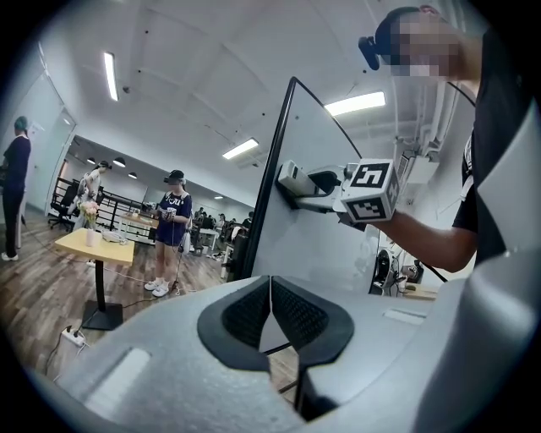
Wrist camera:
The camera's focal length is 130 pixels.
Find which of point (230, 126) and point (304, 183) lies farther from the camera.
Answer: Point (230, 126).
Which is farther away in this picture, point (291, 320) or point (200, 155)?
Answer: Point (200, 155).
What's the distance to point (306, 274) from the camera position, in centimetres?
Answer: About 32.6 centimetres.
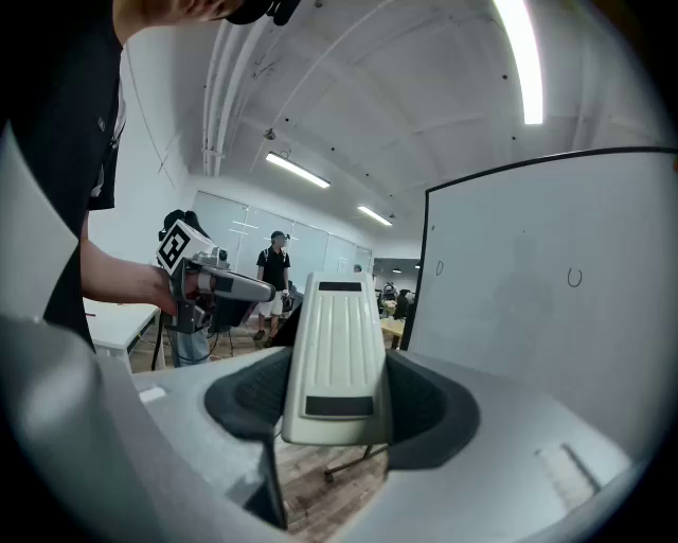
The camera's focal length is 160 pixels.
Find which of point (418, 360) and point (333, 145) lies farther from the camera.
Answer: Point (333, 145).
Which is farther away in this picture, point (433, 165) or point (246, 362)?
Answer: Point (433, 165).
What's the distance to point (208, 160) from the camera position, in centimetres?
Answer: About 224.4 centimetres.
